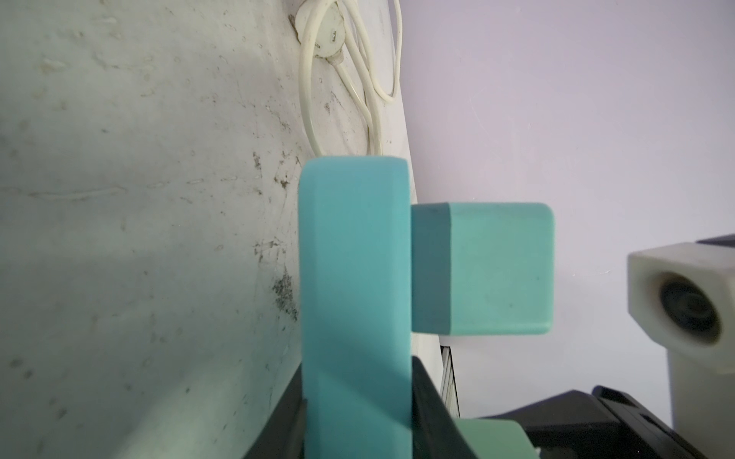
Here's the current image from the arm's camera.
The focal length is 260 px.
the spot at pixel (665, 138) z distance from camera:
38.4 cm
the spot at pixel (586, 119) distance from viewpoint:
40.7 cm
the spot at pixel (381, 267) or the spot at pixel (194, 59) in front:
The spot at pixel (381, 267)
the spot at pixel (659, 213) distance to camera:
40.5 cm
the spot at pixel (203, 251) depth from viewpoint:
10.8 cm
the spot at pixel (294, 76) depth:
17.5 cm
